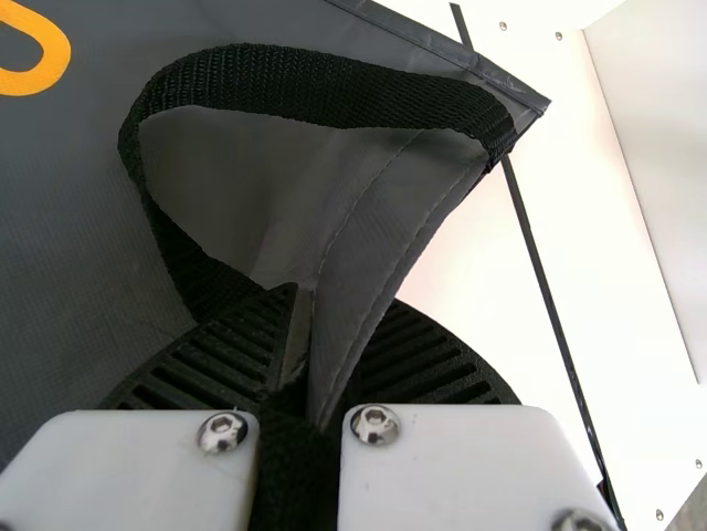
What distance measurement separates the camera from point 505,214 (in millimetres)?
492

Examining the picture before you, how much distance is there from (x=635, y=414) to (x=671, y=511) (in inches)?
4.98

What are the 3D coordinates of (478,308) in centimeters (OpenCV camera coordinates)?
(12.7, 5.0, 43.7)

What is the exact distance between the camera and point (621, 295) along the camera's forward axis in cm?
59.1

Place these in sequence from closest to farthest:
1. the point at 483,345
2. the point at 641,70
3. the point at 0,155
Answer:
the point at 0,155 → the point at 483,345 → the point at 641,70

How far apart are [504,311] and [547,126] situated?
0.926 feet

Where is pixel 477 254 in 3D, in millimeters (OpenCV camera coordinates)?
(131, -4, 453)

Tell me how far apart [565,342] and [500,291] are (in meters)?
0.116

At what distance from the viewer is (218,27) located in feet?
0.898

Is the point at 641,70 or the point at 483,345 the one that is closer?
the point at 483,345

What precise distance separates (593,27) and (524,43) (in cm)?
18.6

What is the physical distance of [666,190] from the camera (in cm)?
64.4

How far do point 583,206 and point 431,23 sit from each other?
0.313 metres

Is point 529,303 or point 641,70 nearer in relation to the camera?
point 529,303

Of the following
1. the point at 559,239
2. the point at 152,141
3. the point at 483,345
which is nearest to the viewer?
the point at 152,141

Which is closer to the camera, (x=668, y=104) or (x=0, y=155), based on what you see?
(x=0, y=155)

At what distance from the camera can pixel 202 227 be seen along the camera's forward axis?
24.6 cm

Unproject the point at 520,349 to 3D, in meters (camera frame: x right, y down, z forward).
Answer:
(0.178, 0.096, 0.456)

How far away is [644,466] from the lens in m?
0.533

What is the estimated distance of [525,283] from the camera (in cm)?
48.4

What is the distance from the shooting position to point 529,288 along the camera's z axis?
1.596 feet

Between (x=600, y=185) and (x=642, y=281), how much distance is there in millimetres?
156

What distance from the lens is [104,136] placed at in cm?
20.8
